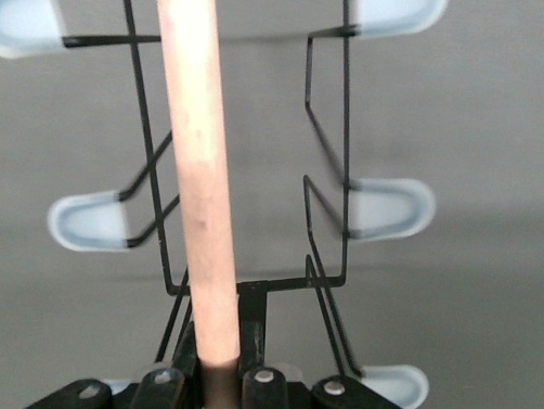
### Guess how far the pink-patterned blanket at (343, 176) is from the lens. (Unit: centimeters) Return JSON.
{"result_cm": null}

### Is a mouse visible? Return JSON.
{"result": false}

### Point to any rod, then give the depth in centimeters. Return JSON.
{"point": [196, 157], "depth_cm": 10.7}

